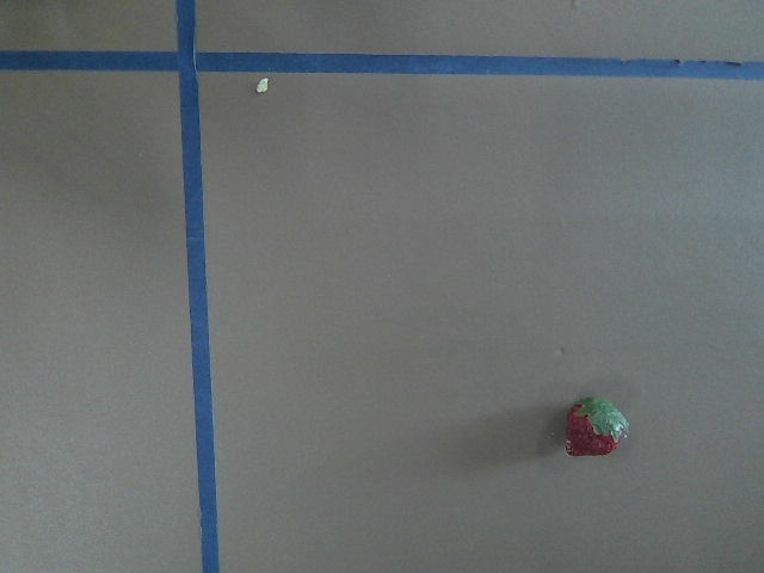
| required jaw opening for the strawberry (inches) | 1.3 |
